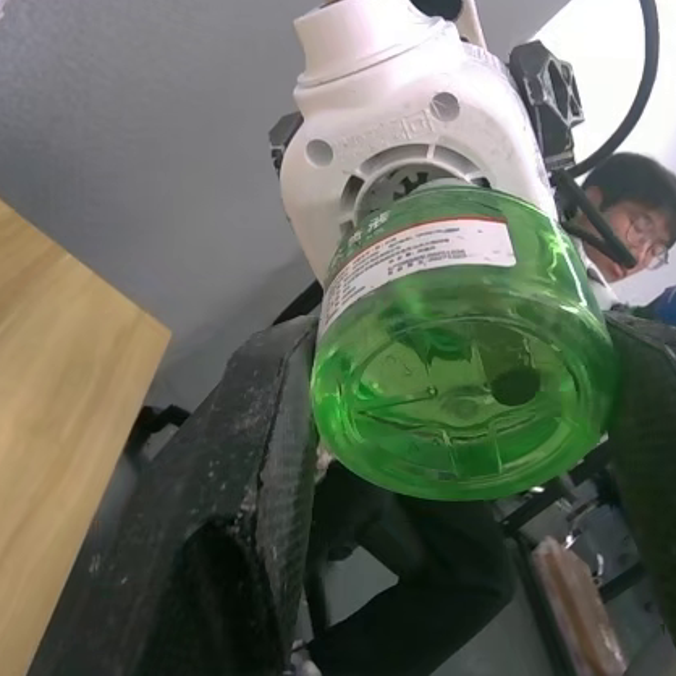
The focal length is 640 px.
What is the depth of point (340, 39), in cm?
11.7
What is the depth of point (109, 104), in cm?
72.0
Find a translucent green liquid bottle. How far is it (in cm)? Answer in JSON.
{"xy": [464, 372], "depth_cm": 9.0}
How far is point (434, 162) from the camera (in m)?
0.121
